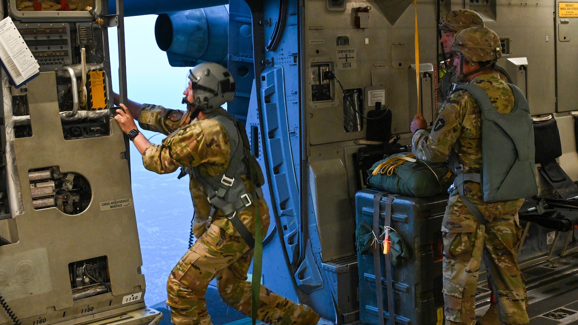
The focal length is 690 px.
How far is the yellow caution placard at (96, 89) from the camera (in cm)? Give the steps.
Opposite edges: (97, 70), (97, 109)
Real size ≈ 23.7 cm
Size in pixels = 109 - 70 = 39 px
Depth = focal length × real size / size in pixels = 690 × 23.7 / 39 = 419.3 cm
